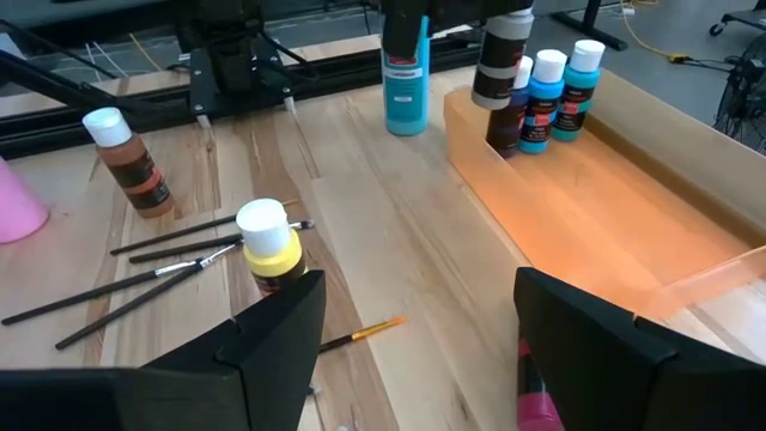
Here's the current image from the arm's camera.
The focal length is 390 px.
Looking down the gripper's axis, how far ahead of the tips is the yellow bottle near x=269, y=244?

10.3 cm.

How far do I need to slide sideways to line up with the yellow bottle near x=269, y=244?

7.9 cm left, more or less.

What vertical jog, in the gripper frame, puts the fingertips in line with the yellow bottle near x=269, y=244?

Go 3.7 cm down.

